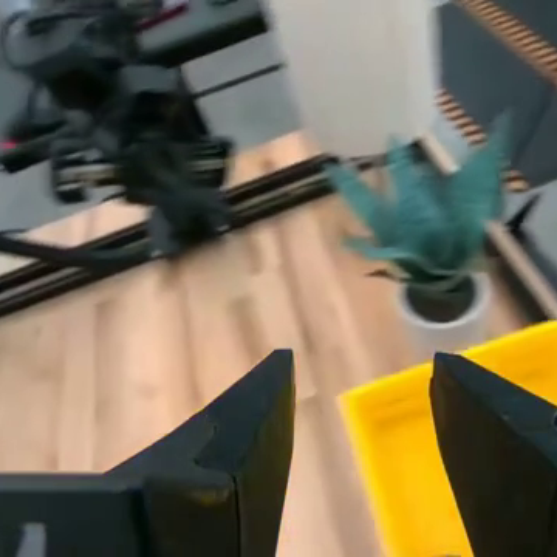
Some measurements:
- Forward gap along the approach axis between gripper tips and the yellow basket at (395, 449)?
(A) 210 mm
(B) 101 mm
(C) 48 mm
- A
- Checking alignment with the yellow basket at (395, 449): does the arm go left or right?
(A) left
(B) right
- B
